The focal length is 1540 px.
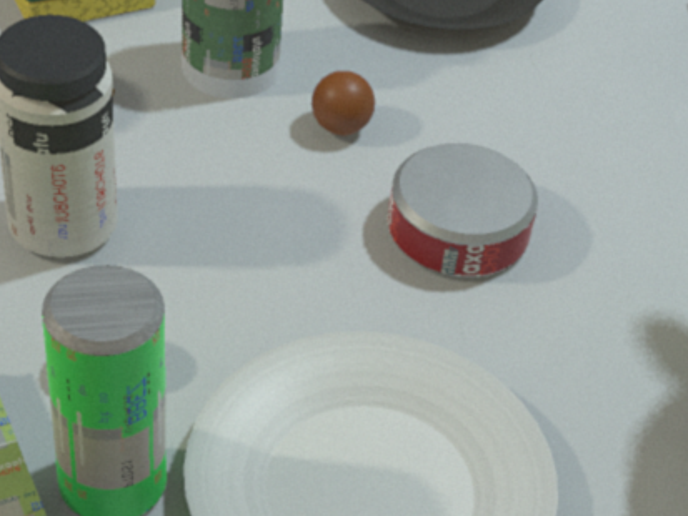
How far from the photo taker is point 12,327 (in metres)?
0.83

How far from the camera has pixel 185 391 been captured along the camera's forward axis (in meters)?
0.81

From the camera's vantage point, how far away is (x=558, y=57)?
1037mm

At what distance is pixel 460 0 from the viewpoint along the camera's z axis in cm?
106.6

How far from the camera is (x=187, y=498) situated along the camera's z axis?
0.74m
